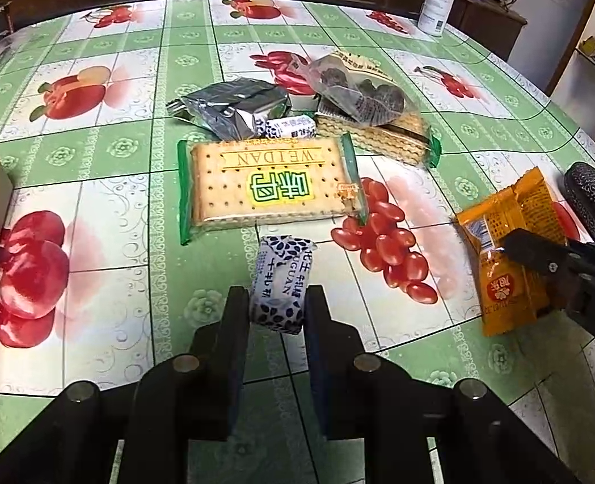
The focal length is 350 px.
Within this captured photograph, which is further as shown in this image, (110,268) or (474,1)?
(474,1)

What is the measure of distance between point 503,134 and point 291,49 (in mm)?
250

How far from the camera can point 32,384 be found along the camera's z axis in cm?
12.0

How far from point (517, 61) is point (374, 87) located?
1.643 metres

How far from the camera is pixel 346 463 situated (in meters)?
0.132

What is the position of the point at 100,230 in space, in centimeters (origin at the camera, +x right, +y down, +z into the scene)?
(-11.1, -0.5, 17.5)

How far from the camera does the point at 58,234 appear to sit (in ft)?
0.550

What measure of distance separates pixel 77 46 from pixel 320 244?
1.167ft

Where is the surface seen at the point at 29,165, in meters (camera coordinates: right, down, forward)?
(-0.189, -0.049, 0.190)

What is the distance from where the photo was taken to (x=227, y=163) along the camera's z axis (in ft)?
0.595

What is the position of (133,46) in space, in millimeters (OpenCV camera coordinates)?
(-175, -206, 302)

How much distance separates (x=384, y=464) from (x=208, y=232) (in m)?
0.158

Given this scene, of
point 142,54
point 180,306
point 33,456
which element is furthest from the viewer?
point 142,54

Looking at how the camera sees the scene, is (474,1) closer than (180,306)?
No

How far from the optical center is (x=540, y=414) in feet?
0.498

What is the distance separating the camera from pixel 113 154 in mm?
209

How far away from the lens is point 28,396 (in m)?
0.117

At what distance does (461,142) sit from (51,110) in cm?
36.5

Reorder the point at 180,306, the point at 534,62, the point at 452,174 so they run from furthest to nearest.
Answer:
the point at 534,62, the point at 452,174, the point at 180,306

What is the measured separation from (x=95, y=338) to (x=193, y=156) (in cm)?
10.9

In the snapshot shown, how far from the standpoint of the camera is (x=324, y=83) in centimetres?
21.2

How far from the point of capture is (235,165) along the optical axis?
0.598 ft
